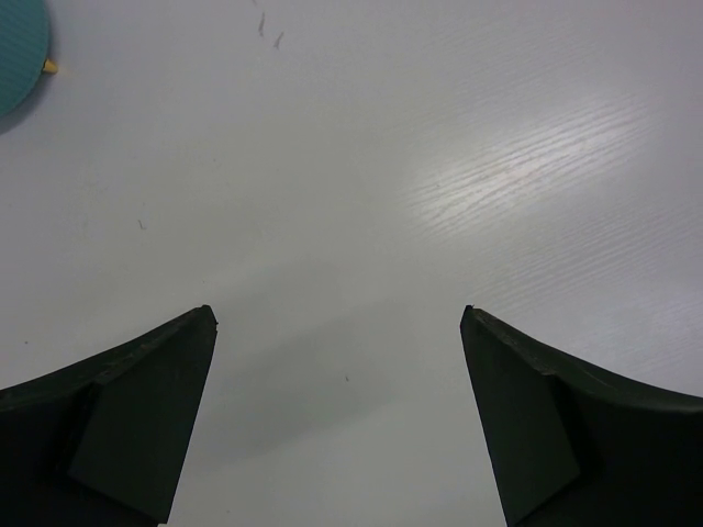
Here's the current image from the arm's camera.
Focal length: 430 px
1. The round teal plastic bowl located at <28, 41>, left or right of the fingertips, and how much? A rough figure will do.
0.22 metres to the left.
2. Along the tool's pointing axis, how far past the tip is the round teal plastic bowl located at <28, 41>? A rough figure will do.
0.22 metres.
